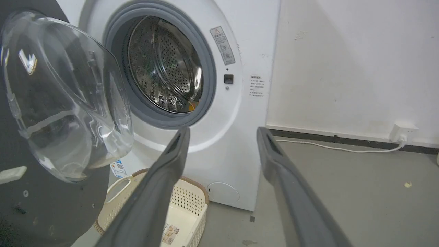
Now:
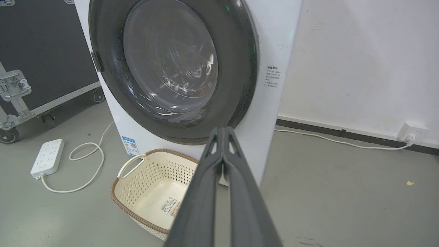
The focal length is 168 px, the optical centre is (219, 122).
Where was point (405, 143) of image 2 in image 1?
[398, 144]
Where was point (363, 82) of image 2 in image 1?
[349, 87]
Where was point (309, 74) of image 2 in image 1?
[295, 82]
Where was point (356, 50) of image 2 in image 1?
[339, 57]
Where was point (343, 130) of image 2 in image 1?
[335, 136]
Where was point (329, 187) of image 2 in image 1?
[328, 196]
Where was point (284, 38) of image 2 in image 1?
[265, 47]
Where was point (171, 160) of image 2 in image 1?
hidden
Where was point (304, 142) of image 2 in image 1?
[298, 151]
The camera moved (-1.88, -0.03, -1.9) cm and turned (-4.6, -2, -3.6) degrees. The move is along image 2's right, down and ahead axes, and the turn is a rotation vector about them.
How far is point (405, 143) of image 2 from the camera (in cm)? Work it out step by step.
In image 1: (398, 144)
Lens distortion: too large to triangulate
Depth ≈ 83.2 cm
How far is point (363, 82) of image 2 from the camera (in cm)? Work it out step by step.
In image 1: (349, 87)
Lens distortion: too large to triangulate
Depth ≈ 77.7 cm
